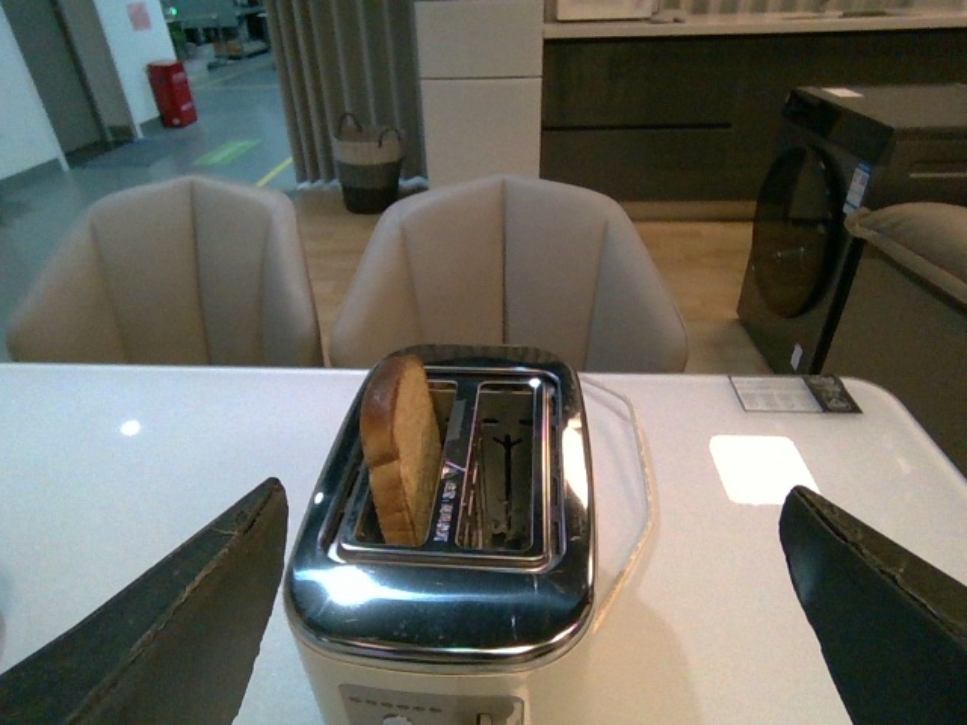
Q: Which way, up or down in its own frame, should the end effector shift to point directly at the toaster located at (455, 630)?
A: Down
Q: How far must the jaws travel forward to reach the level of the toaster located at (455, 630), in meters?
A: 0.093 meters
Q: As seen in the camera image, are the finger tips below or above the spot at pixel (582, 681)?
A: Above
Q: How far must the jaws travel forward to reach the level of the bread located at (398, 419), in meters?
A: 0.193 meters
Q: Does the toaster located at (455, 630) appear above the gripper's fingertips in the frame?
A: No
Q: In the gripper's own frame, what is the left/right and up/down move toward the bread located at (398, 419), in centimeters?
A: Left by 5.5 centimeters; down by 11.7 centimeters
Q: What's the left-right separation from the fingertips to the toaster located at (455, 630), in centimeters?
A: Left by 2.0 centimeters
